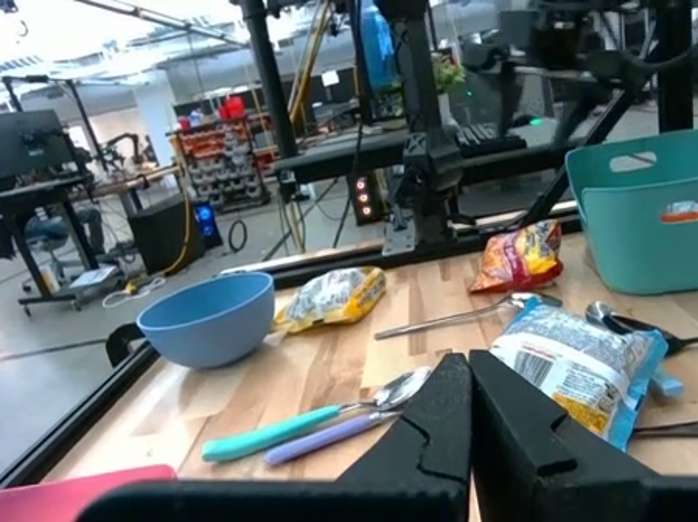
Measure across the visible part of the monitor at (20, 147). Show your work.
Physical span ≈ 36.7 cm
Edges: (16, 112), (23, 172)
Apparent span = √((23 - 16)² + (172 - 112)²) = 60 px
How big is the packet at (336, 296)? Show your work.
Physical span ≈ 12.0 cm
Edges: (284, 306), (382, 289)
Apparent span = √((382 - 284)² + (306 - 289)²) = 99 px
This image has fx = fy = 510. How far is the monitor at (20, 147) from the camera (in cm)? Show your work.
Depth = focal length × physical span / apparent span = 510 × 36.7 / 60 = 311.9 cm
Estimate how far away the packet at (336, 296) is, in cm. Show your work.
Depth = focal length × physical span / apparent span = 510 × 12.0 / 99 = 61.8 cm
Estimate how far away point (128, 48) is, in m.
4.30
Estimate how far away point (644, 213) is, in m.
0.47
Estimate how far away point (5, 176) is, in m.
2.95
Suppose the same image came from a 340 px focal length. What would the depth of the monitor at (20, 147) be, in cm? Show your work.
Depth = focal length × physical span / apparent span = 340 × 36.7 / 60 = 208.0 cm
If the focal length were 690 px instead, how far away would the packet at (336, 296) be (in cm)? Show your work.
Depth = focal length × physical span / apparent span = 690 × 12.0 / 99 = 83.6 cm
